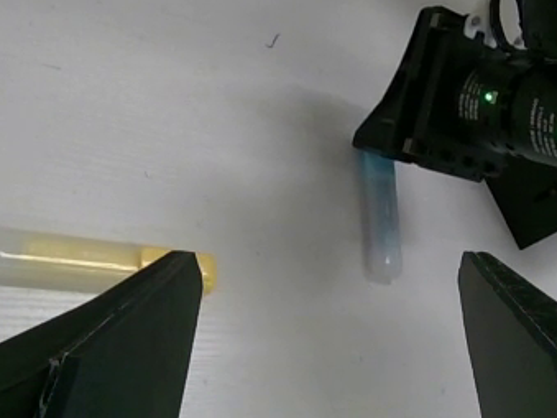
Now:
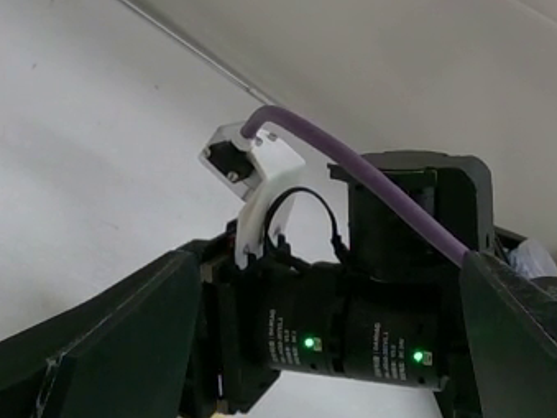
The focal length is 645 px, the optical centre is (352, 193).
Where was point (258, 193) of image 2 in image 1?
moved
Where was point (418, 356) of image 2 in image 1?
moved
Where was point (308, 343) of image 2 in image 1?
moved
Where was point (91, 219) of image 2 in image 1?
[22, 62]
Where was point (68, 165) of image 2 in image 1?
out of view
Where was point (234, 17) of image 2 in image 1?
out of view
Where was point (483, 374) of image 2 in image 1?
on the gripper
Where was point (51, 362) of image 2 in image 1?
on the gripper
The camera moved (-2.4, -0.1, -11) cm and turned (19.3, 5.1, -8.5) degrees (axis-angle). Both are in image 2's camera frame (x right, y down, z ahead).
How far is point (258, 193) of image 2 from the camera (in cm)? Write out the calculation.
Match in image 1: it moved, so can't triangulate
Depth ~ 33.1 cm
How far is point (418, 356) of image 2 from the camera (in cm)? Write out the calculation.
Match in image 1: it moved, so can't triangulate
Depth ~ 29.9 cm
